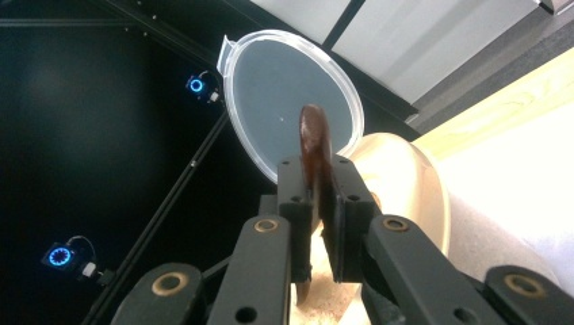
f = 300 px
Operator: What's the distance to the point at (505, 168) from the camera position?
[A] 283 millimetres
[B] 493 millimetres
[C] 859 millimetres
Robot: A
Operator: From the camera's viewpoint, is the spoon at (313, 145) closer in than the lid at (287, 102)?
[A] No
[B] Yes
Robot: B
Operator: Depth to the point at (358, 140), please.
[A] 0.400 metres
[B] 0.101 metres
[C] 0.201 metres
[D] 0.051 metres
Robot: C
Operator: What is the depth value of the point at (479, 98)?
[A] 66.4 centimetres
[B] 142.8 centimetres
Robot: B
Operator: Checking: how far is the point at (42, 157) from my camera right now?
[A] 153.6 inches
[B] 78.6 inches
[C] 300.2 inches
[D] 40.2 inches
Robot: D
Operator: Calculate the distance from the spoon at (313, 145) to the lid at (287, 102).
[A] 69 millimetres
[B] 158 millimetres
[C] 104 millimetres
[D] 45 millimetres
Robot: B
